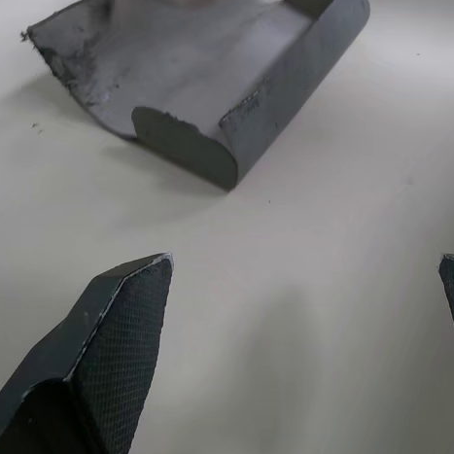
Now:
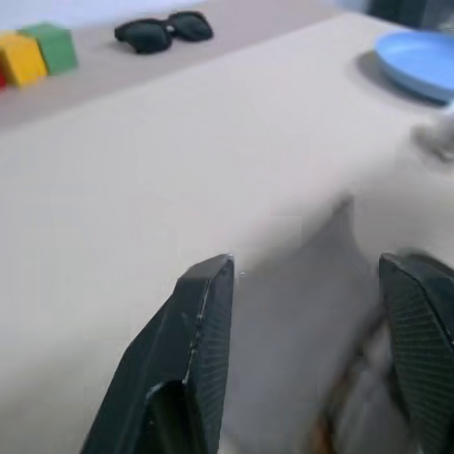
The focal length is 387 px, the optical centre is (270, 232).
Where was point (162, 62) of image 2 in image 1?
out of view
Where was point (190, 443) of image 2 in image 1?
on the gripper
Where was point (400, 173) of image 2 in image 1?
out of view
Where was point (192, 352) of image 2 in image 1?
on the gripper
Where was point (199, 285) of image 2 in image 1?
on the gripper
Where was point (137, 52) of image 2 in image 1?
out of view
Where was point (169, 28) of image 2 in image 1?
out of view
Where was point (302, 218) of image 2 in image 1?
out of view
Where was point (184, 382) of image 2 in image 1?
on the gripper
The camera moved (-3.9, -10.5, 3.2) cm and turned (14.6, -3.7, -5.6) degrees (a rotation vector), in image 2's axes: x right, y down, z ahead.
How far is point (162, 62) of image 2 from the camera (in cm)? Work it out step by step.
Same point in image 1: out of view, so can't triangulate
Depth ≈ 46.3 cm
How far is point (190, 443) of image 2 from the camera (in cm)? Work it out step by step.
Same point in image 1: it moves with the camera, so can't triangulate
Depth ≈ 6.5 cm
